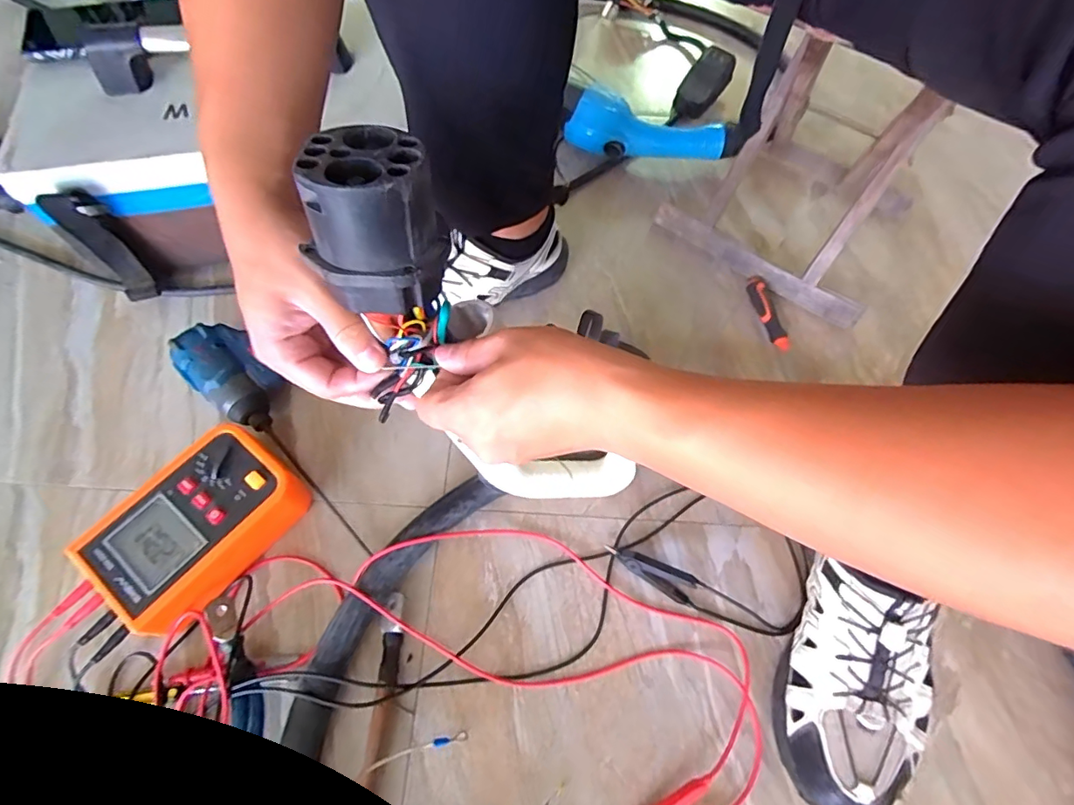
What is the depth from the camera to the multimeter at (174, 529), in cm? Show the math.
Edges: (104, 601), (278, 457)
Real size across the line of sight ≈ 20.2 cm
Apparent size = sqrt((278 - 104)^2 + (601 - 457)^2) = 226 px
Focal length ≈ 510 px
Distance = focal length * real size / apparent size = 510 * 20.2 / 226 = 45.6 cm
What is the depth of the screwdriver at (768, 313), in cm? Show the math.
Edges: (752, 276), (783, 350)
Real size across the line of sight ≈ 9.4 cm
Apparent size = sqrt((783 - 752)^2 + (350 - 276)^2) = 80 px
Distance = focal length * real size / apparent size = 510 * 9.4 / 80 = 59.9 cm
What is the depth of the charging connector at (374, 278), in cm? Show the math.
Edges: (340, 126), (419, 395)
Real size across the line of sight ≈ 16.3 cm
Apparent size = sqrt((419 - 340)^2 + (395 - 126)^2) = 280 px
Distance = focal length * real size / apparent size = 510 * 16.3 / 280 = 29.7 cm
